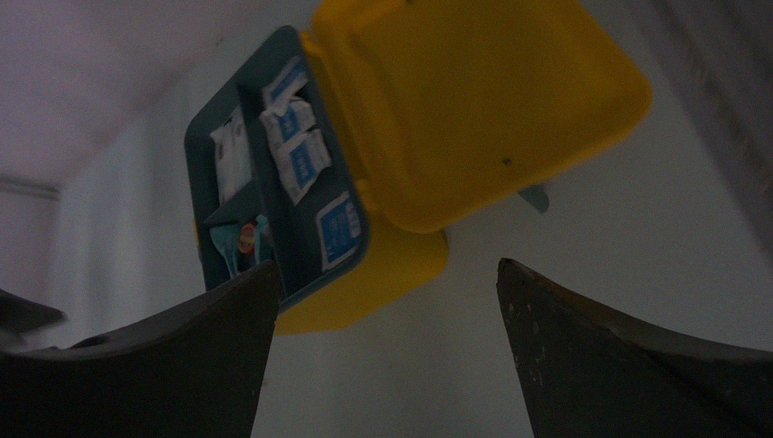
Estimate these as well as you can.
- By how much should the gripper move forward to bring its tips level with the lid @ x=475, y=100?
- 13.9cm
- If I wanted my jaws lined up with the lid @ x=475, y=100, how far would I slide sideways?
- Right: 5.6cm
